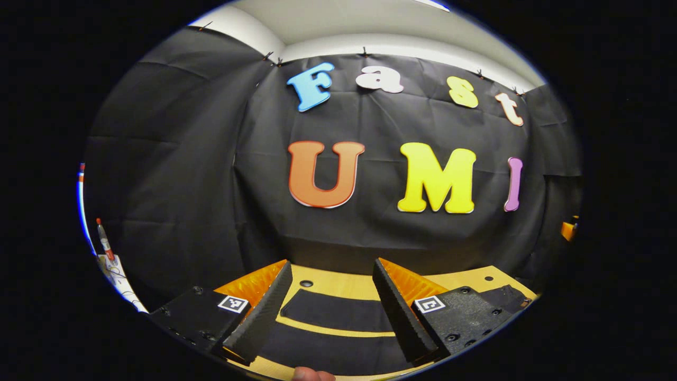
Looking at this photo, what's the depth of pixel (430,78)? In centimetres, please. about 55.5 cm
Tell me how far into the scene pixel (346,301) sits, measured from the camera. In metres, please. about 0.440 m
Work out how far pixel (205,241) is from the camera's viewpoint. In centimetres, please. about 52.2 cm
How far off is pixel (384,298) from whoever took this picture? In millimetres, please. about 93 mm
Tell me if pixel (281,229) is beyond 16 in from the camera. yes
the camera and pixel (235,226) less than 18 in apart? no
